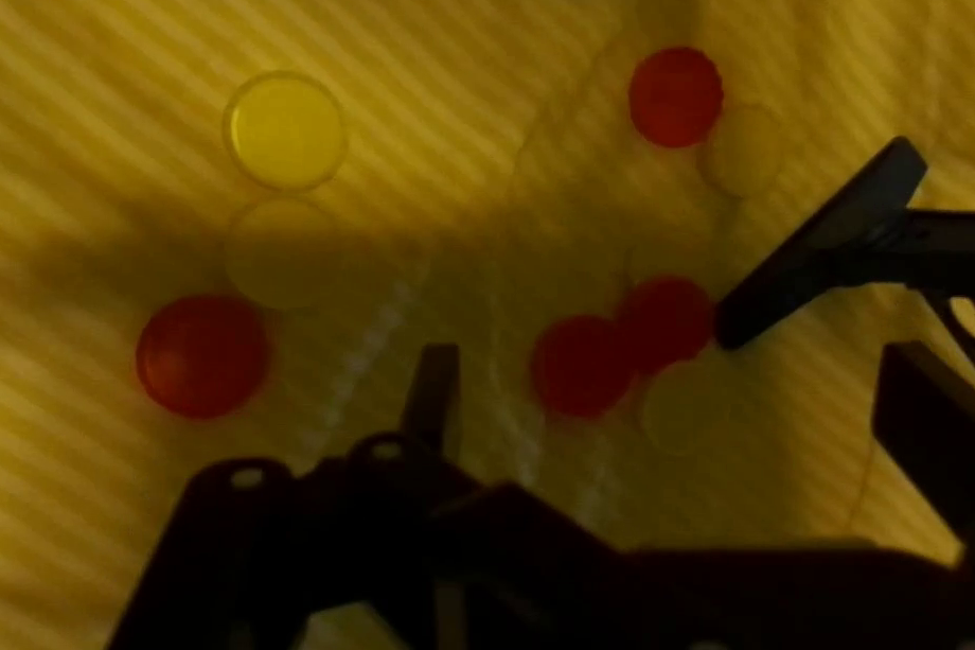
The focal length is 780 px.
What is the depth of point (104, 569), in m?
0.20
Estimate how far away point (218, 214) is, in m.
0.21
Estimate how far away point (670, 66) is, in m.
0.25
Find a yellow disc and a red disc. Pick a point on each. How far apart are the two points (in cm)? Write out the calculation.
Yellow disc: at (285, 126), depth ~ 21.0 cm
Red disc: at (200, 344), depth ~ 20.6 cm
Gap in the image plane ~ 6.2 cm
Depth gap = 21.0 - 20.6 = 0.4 cm
Distance = sqrt(gap in the image plane**2 + depth gap**2) = sqrt(6.2**2 + 0.4**2) = 6.2 cm
